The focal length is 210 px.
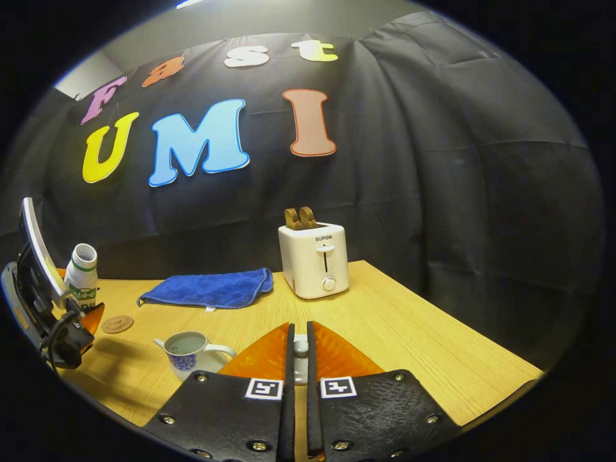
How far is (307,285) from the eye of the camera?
427mm

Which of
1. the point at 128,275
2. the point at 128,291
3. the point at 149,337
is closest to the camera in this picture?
the point at 149,337

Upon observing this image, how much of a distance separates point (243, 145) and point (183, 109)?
12.59 inches

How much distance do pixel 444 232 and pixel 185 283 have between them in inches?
30.42

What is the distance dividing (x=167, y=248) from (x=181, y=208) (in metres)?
0.170

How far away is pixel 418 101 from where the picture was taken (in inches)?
19.76

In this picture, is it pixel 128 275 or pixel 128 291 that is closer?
pixel 128 291

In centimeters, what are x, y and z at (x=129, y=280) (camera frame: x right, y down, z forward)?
(-71.4, 22.0, 56.8)

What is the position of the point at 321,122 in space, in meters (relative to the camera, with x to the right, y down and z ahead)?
(0.054, -0.446, 0.647)

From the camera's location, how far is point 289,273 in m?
0.511

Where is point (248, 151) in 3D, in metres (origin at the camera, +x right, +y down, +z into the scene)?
(-0.190, -0.294, 0.600)

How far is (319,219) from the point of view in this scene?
27.27 inches

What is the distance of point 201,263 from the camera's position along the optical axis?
0.622 m

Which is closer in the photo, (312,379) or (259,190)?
(312,379)

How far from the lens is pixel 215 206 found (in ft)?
1.984

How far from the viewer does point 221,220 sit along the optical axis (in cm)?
61.6

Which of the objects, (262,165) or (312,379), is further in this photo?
(262,165)

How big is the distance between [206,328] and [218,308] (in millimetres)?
93

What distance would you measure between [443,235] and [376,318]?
1.223 ft

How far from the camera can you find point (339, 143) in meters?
0.673

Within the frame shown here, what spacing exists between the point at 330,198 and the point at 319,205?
1.83 inches

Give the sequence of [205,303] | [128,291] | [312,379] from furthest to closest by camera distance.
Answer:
[128,291]
[205,303]
[312,379]

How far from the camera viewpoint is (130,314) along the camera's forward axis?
326 millimetres
